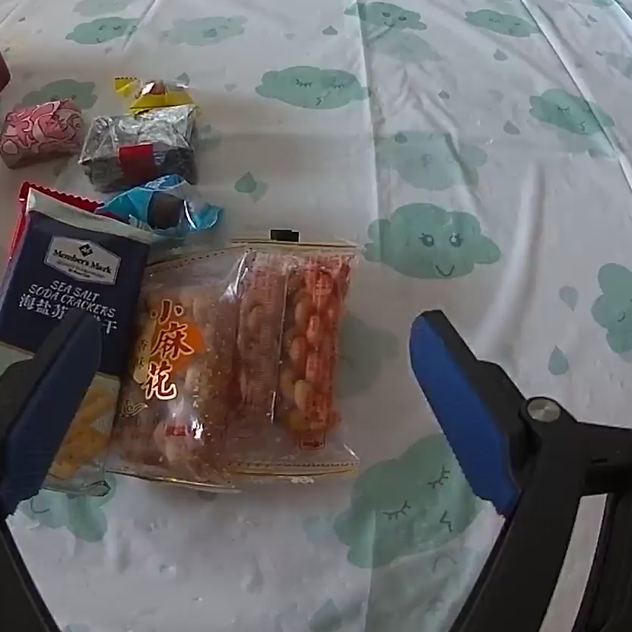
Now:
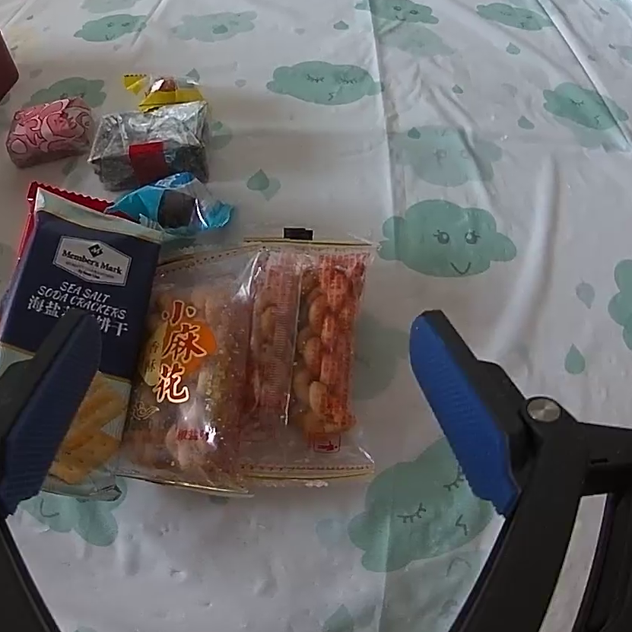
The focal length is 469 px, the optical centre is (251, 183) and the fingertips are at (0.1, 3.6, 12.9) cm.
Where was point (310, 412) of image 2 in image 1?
[296, 410]
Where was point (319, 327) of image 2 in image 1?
[304, 326]
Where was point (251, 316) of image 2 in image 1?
[238, 316]
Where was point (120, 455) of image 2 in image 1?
[109, 451]
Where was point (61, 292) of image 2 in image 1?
[51, 290]
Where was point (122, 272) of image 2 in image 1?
[112, 271]
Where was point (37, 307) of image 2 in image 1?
[28, 305]
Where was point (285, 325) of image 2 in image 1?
[271, 324]
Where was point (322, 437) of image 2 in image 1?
[307, 434]
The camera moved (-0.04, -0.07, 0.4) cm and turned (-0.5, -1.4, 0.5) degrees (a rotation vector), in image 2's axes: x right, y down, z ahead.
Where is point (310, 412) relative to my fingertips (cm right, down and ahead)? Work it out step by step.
Same point in image 1: (296, 410)
Lens distortion: too large to triangulate
Estimated depth ≈ 14.7 cm
Right of the camera ≈ 2.1 cm
Down from the camera ≈ 7.9 cm
From the fingertips = (right, down, depth) - fingertips = (2.1, 7.9, 14.7) - (0.1, 3.6, 12.9) = (2.0, 4.3, 1.8) cm
Between the fingers? no
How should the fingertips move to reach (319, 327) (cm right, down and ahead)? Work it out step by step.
Same point in image 1: (304, 326)
Lens distortion: small
Without the rotation = (304, 326) rotated by (0.5, 1.4, -0.5) degrees = (317, 321)
Disparity in y = 321 - 327 = -6 px, too small to triangulate
Estimated depth ≈ 16.7 cm
Right of the camera ≈ 2.5 cm
Down from the camera ≈ 5.3 cm
From the fingertips = (right, down, depth) - fingertips = (2.5, 5.3, 16.7) - (0.1, 3.6, 12.9) = (2.4, 1.7, 3.8) cm
Between the fingers? no
